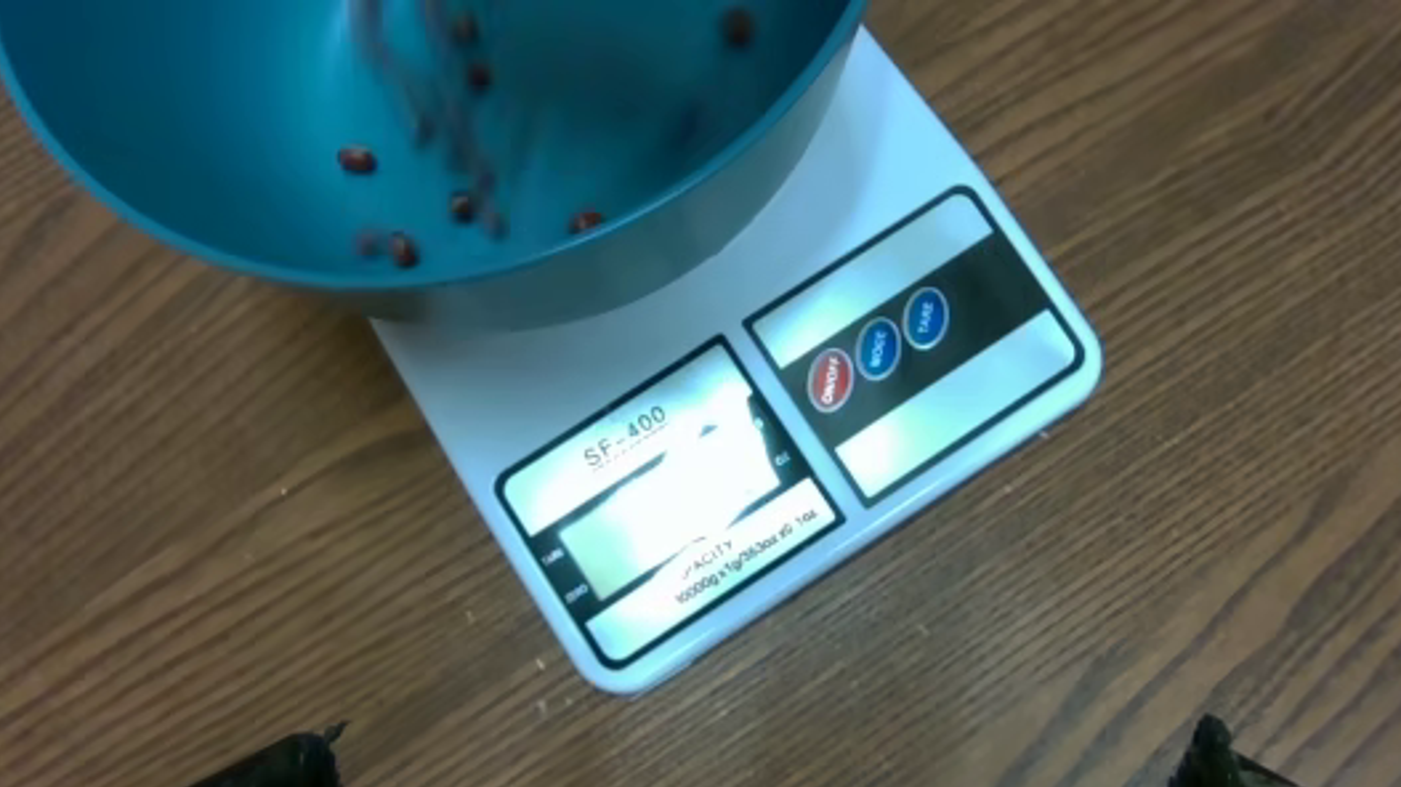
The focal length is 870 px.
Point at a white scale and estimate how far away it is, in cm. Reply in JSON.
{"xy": [697, 437], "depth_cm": 21.2}
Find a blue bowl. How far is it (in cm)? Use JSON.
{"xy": [195, 102], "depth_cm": 18.6}
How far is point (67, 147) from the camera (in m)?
0.142
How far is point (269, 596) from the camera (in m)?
0.230
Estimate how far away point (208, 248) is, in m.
0.134
